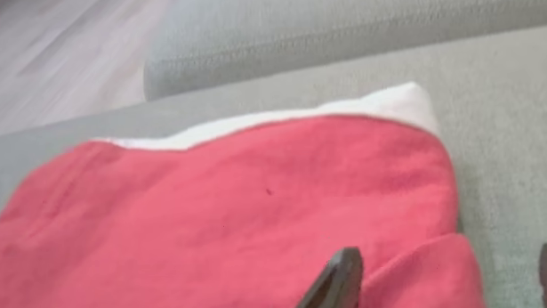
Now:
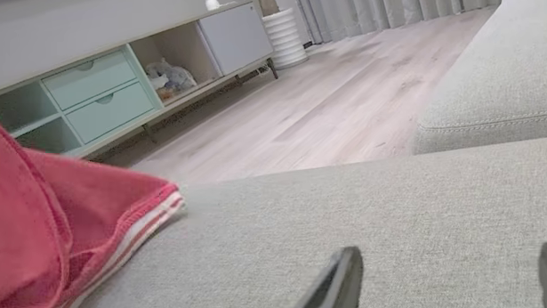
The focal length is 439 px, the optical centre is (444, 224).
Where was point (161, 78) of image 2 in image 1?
out of view
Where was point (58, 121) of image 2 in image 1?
out of view
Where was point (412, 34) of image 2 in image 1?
out of view
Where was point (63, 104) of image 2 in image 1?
out of view
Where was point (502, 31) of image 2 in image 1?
out of view
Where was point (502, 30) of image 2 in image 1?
out of view
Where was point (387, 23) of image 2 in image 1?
out of view
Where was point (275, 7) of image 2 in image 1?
out of view
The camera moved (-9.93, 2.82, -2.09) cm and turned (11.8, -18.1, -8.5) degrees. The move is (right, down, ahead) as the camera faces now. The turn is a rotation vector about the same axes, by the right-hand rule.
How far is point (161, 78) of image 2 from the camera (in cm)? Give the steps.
In image 1: out of view, so can't triangulate
Depth by eye ≈ 228.4 cm
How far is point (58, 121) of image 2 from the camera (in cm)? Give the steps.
In image 1: out of view, so can't triangulate
Depth by eye ≈ 172.3 cm
